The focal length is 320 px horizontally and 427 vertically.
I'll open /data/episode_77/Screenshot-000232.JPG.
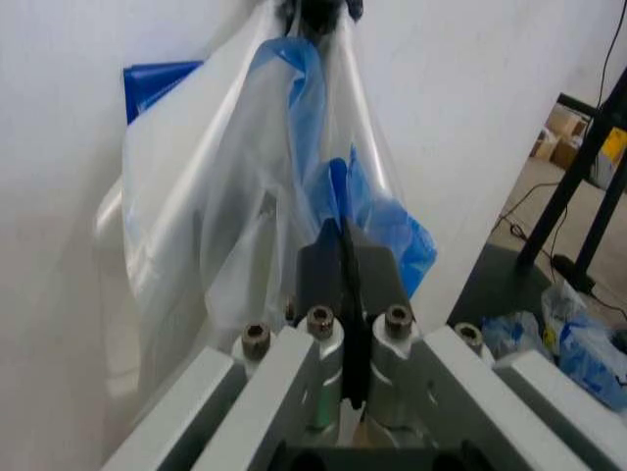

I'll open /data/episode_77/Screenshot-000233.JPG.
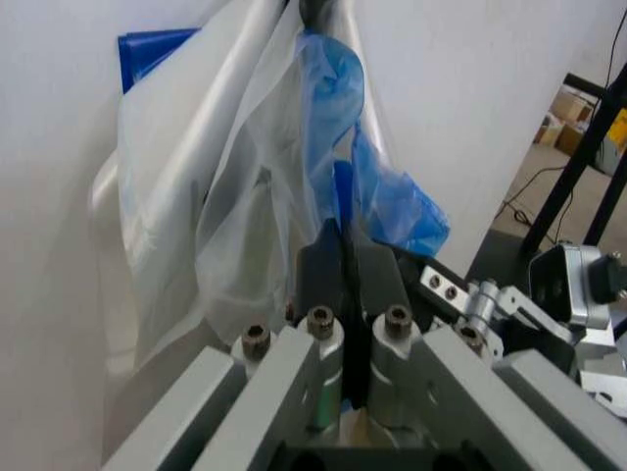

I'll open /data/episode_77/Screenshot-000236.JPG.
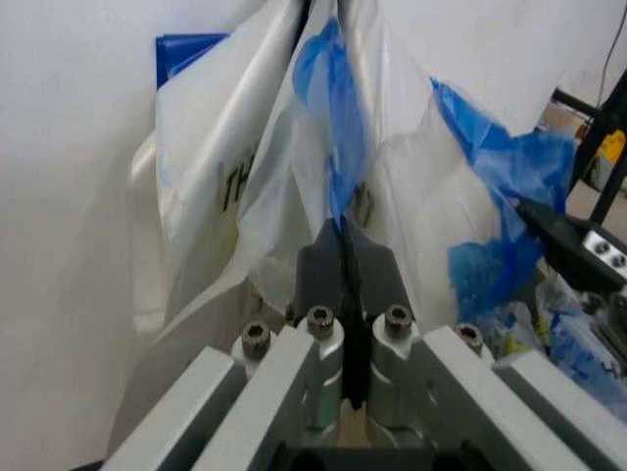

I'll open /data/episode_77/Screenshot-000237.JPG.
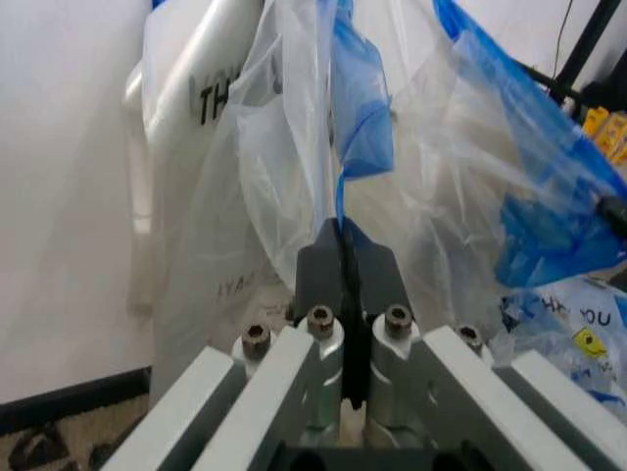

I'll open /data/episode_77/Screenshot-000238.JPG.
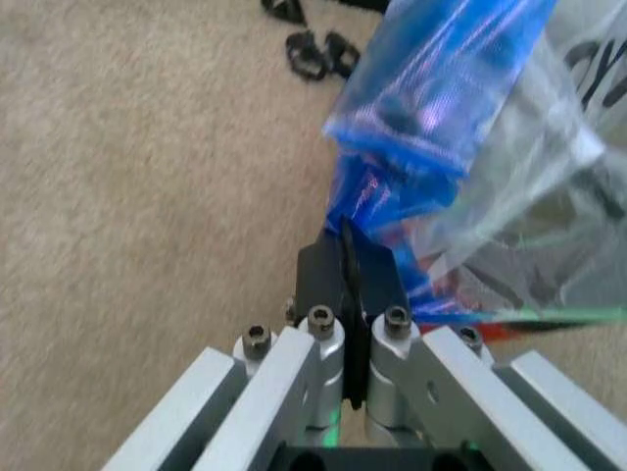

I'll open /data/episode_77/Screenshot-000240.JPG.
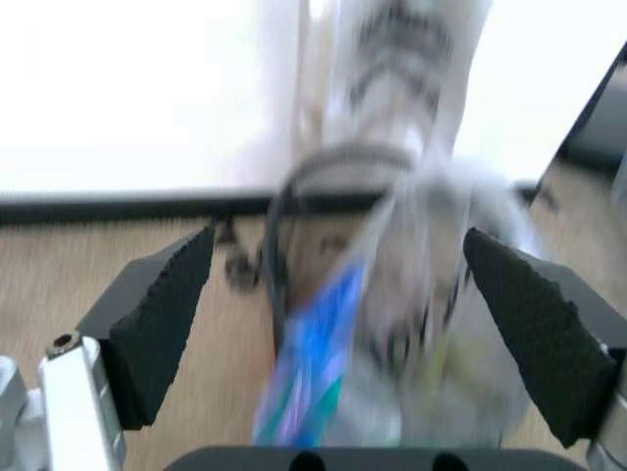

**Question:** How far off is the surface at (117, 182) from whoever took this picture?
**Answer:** 503 millimeters

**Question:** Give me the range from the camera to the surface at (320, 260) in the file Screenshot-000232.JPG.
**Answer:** 108 millimeters

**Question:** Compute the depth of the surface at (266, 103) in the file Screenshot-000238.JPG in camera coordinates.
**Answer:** 397 millimeters

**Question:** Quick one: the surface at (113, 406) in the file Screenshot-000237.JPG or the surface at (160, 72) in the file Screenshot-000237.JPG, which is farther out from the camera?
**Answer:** the surface at (113, 406) in the file Screenshot-000237.JPG

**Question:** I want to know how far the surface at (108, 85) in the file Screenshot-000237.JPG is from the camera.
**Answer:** 336 millimeters

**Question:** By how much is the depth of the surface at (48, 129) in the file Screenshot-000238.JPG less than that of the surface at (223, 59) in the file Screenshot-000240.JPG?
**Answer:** 115 millimeters

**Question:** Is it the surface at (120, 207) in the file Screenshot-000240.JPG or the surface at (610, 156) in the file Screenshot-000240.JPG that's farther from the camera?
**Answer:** the surface at (610, 156) in the file Screenshot-000240.JPG

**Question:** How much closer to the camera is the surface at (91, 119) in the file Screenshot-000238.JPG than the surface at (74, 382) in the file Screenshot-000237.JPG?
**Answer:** 146 millimeters

